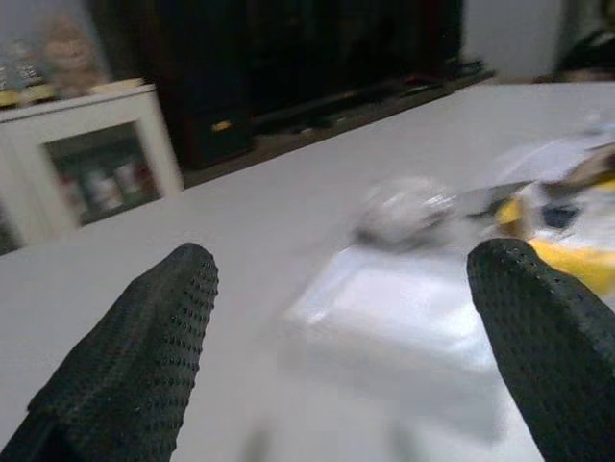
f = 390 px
How far into the scene is the surface at <192, 280>, counting from the camera?
Somewhere near 8.4 centimeters.
How far into the scene is the surface at <103, 105>, counting from the camera?
Somewhere near 98.5 centimeters.
How far into the scene is the surface at <75, 55>, counting from the camera?
Somewhere near 102.9 centimeters.
How far into the scene is the surface at <518, 258>, counting from the camera?
Somewhere near 8.4 centimeters.
How far into the scene is the surface at <10, 199>, counting from the camera?
Somewhere near 93.7 centimeters.
